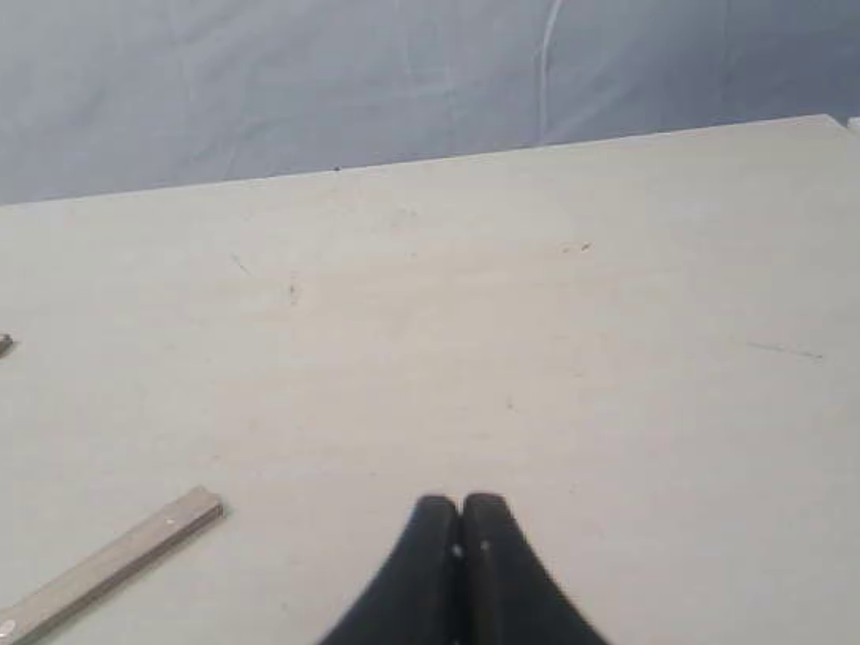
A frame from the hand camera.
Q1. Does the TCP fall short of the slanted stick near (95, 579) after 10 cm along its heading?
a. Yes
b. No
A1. a.

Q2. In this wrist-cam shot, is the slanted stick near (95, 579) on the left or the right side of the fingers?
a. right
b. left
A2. b.

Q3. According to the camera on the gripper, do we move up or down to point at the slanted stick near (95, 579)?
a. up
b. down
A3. b.

